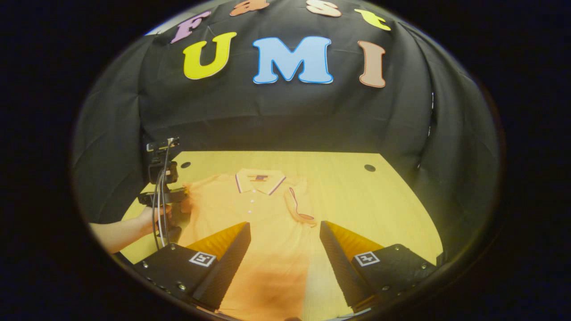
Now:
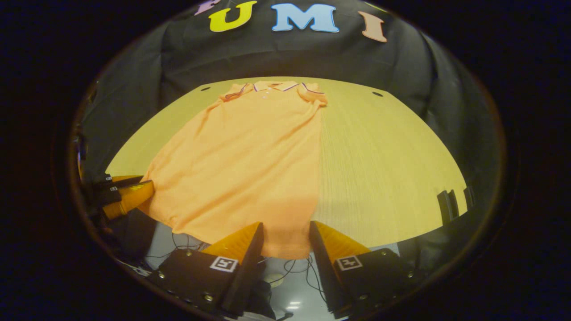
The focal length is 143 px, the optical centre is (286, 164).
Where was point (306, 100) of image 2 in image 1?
[295, 220]
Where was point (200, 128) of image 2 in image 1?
hidden
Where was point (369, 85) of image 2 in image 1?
[360, 151]
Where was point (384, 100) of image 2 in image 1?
[376, 178]
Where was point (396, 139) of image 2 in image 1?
hidden
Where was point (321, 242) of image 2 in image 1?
on the gripper
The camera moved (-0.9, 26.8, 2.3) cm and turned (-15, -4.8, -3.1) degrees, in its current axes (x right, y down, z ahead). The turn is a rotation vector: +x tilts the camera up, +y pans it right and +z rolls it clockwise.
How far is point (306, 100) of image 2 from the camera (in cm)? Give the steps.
In image 1: (295, 220)
Lens distortion: too large to triangulate
Depth by eye ≈ 35.7 cm
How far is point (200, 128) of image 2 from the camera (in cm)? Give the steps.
In image 1: hidden, so can't triangulate
Depth by eye ≈ 27.2 cm
